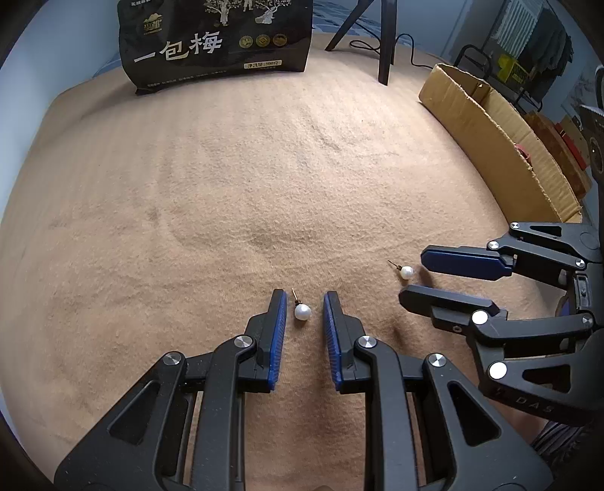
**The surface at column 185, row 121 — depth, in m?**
0.181 m

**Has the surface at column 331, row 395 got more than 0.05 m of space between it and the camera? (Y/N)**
Y

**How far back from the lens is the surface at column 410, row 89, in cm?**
26.9 cm

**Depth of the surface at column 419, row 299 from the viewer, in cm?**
10.9 cm

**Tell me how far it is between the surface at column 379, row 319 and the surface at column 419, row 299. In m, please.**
0.029 m

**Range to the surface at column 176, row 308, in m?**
0.116 m

